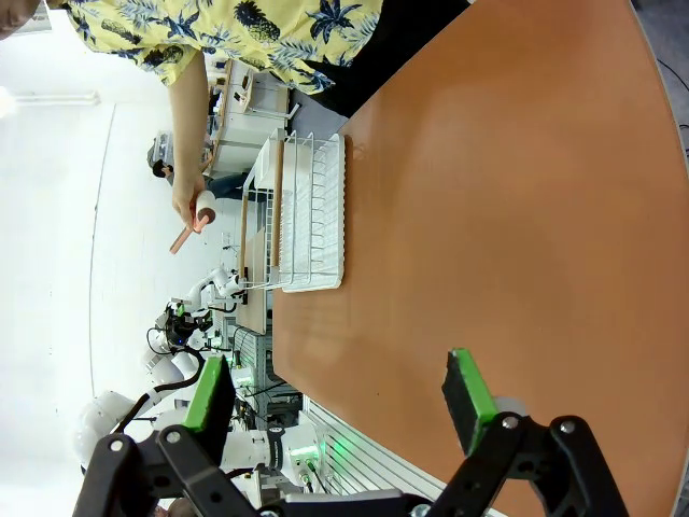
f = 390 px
The z-distance from the camera to the surface at 70,274 is 302.8 cm.
The surface at 487,30 is at a depth of 41.0 cm.
The distance between the lens and the surface at 67,461 is 275.8 cm.
Looking through the camera, the surface at 601,71 is about 26.5 cm away.
